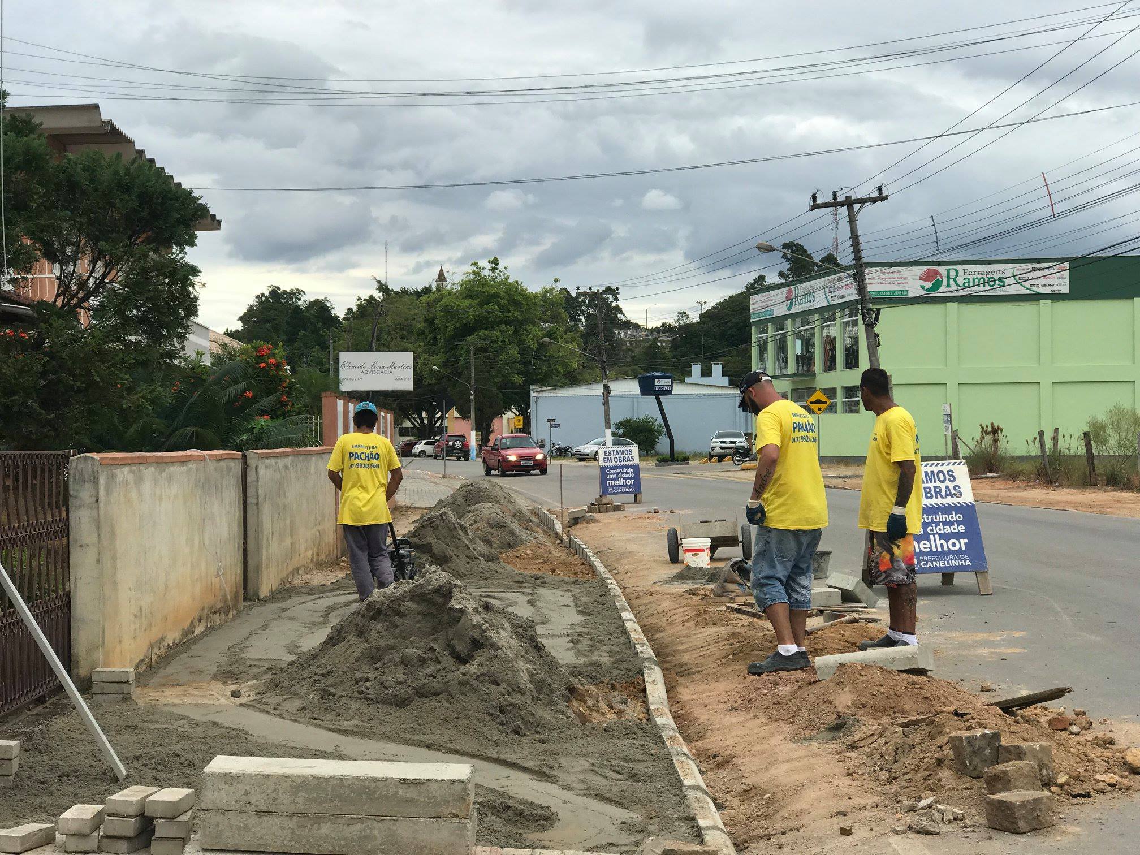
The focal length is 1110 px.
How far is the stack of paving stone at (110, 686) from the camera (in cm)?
638.3
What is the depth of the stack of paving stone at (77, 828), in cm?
407.4
